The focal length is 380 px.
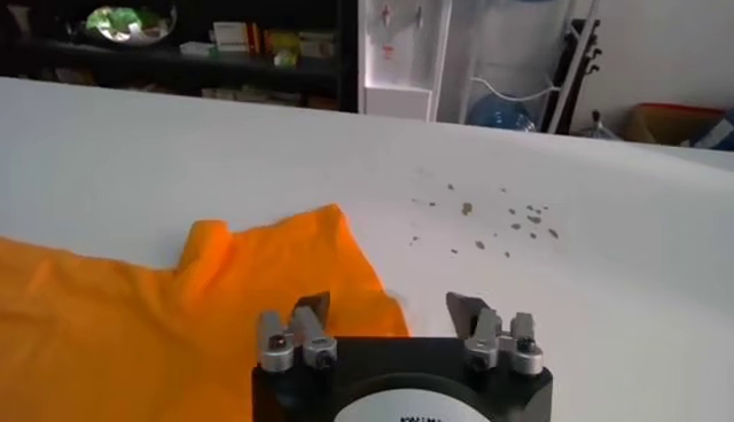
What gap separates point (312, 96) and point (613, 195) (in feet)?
4.875

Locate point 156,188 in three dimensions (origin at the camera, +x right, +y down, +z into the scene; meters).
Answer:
(-0.192, -0.021, 0.333)

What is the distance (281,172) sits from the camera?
35.3cm

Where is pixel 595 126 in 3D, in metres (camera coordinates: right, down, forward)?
(0.926, -0.354, 1.539)

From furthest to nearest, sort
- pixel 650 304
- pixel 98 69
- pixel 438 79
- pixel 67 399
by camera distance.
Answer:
pixel 98 69 > pixel 438 79 > pixel 650 304 > pixel 67 399

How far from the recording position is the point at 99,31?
5.024 feet

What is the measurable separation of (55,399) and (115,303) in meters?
0.060

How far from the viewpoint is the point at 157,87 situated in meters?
1.930

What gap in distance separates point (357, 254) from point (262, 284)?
0.070m

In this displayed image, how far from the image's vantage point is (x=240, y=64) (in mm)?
1522

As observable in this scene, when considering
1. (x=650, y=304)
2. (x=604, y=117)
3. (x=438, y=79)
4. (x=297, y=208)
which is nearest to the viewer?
(x=650, y=304)

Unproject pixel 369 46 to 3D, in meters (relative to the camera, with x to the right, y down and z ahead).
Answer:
(-0.006, -0.575, 1.297)

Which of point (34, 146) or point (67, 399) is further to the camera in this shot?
point (34, 146)

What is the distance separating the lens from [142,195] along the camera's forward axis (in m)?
0.324

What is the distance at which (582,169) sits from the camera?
368mm

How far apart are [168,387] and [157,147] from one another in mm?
269

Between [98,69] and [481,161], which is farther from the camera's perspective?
[98,69]

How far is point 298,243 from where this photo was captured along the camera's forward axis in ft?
0.929

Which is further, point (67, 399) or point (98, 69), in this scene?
point (98, 69)

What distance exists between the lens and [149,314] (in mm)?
234

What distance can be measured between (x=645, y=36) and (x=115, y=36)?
2124 mm

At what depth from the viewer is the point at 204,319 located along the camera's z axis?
233 millimetres

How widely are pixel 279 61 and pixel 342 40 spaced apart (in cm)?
26.8
